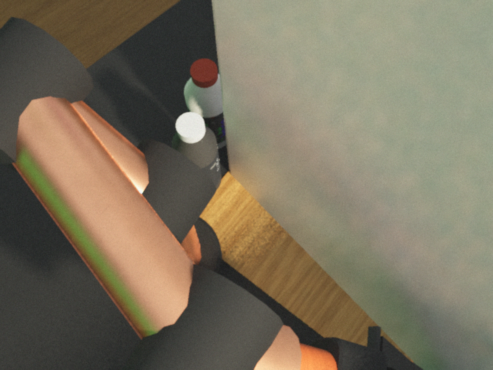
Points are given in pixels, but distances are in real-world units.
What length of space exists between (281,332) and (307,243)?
0.829 feet

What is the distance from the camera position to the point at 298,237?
73.3 centimetres

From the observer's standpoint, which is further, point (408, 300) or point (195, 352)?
point (408, 300)

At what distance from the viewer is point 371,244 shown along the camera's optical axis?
0.55 meters

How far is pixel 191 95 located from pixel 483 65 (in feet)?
1.50

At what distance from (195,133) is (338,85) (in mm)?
268

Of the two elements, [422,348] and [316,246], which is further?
[316,246]

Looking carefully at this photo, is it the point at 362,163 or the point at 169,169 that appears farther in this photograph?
the point at 169,169

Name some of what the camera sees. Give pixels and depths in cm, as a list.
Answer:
- bottle [198,145]: 66.4 cm

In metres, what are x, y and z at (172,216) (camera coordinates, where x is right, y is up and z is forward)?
(-0.064, -0.027, 0.528)

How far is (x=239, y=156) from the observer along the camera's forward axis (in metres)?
0.70

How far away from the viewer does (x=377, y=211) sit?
49.1 cm

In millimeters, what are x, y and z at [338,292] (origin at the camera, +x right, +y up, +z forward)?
(110, -128, 731)

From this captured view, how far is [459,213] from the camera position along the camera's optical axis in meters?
0.39

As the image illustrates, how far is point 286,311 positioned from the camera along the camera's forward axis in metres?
0.72

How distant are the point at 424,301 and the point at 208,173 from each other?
291 mm

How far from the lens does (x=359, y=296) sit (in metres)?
0.70

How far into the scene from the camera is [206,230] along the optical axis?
2.379 ft
